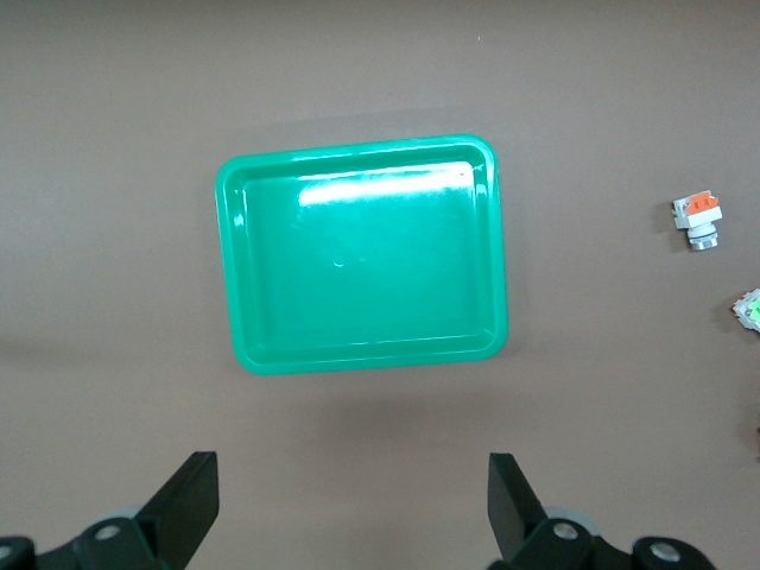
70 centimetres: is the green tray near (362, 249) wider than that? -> No
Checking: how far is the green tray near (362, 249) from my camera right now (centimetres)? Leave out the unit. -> 56.5
